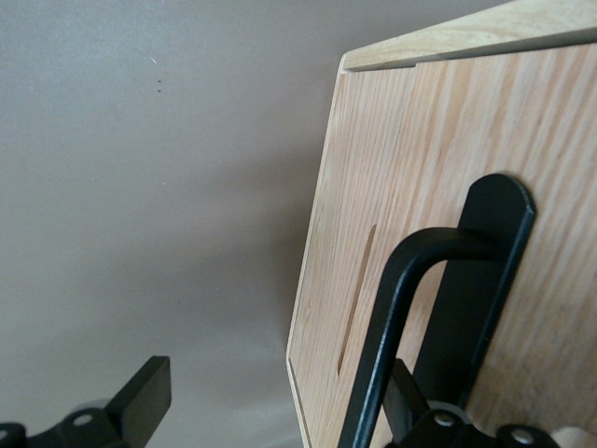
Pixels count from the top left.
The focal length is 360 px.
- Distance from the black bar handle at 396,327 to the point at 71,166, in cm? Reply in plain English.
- The actual distance between the point at 71,166 and the black bar handle at 396,327 is close to 31.3 centimeters.
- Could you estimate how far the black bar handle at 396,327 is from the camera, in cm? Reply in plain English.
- The camera is separated from the black bar handle at 396,327 by 12.0 centimeters.
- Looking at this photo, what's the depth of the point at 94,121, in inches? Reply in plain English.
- From where the picture was taken, the point at 94,121 is about 12.0 inches away.
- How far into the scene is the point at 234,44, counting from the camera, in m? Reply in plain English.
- In camera coordinates, the point at 234,44 has a depth of 0.305 meters.
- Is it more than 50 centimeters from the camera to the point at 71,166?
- no
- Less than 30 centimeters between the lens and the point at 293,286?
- no
